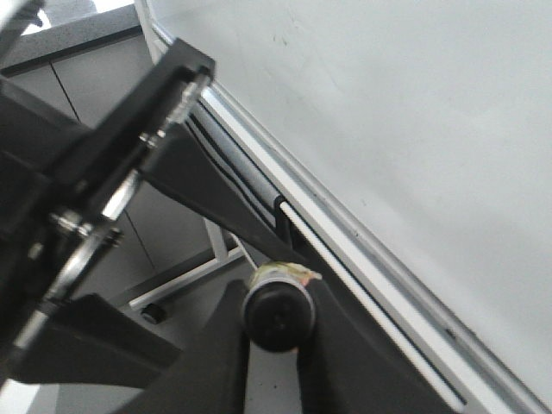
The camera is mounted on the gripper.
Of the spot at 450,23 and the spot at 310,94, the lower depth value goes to the spot at 450,23.
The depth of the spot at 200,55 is 17 cm.
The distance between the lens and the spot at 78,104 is 81 cm.
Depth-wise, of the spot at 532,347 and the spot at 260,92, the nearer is the spot at 532,347.
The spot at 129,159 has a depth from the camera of 15 cm.
